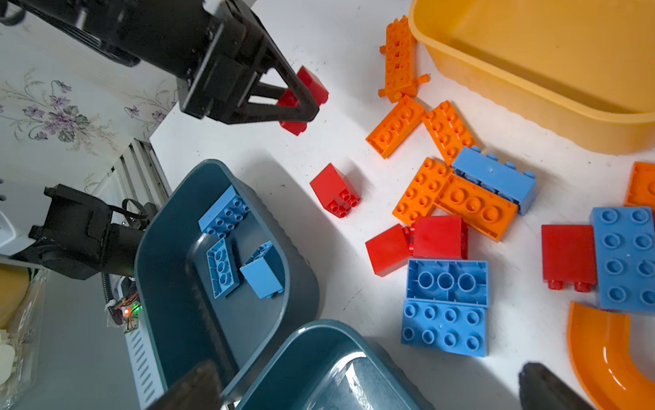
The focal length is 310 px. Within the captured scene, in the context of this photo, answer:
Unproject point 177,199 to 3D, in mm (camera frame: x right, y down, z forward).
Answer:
(-185, -7, 418)

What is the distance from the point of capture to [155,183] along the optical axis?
1.963 ft

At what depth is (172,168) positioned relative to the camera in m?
0.581

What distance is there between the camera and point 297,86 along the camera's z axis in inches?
9.74

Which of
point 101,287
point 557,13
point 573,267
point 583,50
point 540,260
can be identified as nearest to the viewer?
point 573,267

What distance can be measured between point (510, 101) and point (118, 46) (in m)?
0.281

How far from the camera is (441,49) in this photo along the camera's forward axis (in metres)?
0.255

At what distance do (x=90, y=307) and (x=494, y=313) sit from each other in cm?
61.8

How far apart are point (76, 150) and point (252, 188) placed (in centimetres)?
46.9

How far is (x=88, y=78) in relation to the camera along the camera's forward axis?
2.062 feet

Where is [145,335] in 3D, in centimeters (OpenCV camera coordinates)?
(-24.0, 16.4, 45.5)

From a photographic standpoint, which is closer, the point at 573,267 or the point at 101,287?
the point at 573,267

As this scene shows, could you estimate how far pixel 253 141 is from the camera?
47.6cm

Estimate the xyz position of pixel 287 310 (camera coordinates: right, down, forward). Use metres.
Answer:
(-0.030, 0.080, 0.260)

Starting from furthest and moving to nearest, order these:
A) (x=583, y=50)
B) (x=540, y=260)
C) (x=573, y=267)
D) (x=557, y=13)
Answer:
(x=557, y=13), (x=583, y=50), (x=540, y=260), (x=573, y=267)

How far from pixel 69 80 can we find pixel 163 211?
39.0 cm

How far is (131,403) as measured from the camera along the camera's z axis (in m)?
0.426

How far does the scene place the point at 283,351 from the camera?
0.245 m

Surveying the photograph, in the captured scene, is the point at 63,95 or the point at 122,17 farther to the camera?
the point at 63,95

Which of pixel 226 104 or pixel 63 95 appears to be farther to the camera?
pixel 63 95

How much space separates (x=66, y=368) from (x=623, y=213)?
733mm

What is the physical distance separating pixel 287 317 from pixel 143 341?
11.75 inches

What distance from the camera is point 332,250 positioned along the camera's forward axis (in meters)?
0.332
